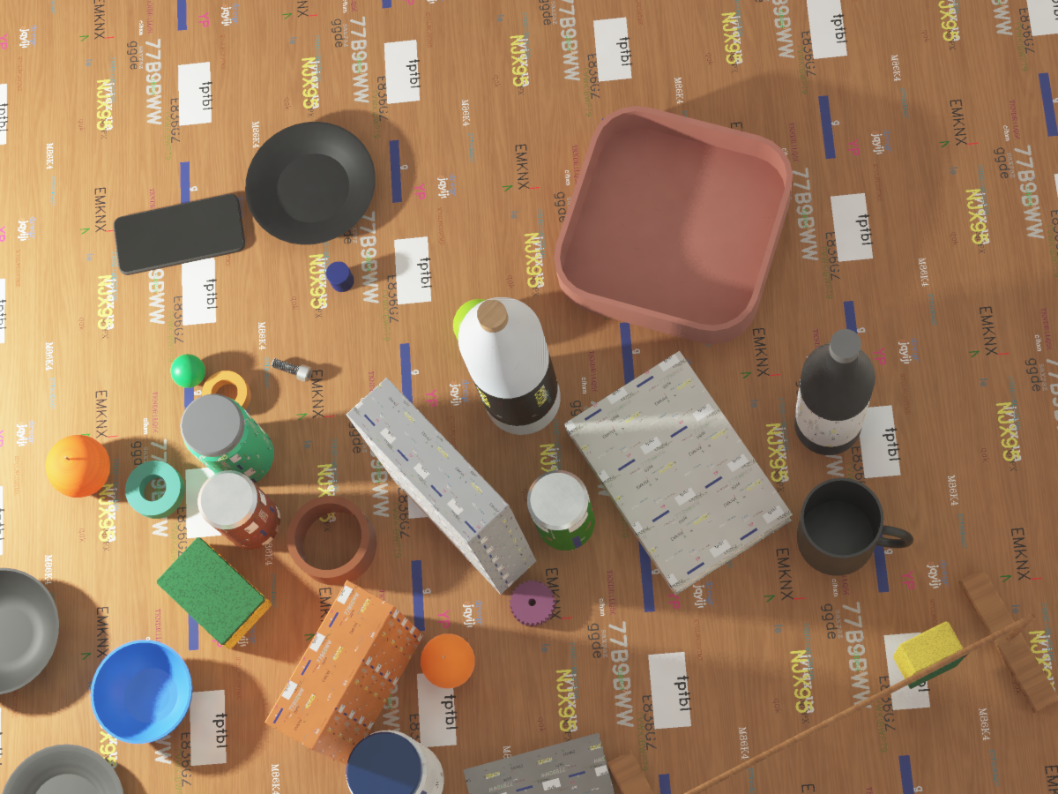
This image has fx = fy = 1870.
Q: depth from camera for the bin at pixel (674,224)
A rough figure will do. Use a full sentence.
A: Relative to the camera, the bin at pixel (674,224) sits at a depth of 2.2 m.
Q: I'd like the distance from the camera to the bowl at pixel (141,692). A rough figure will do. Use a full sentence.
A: Looking through the camera, the bowl at pixel (141,692) is about 2.1 m away.
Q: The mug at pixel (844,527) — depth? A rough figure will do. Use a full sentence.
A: Relative to the camera, the mug at pixel (844,527) sits at a depth of 2.1 m.
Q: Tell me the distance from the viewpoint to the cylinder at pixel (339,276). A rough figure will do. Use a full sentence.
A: The distance from the camera to the cylinder at pixel (339,276) comes out to 2.2 m.
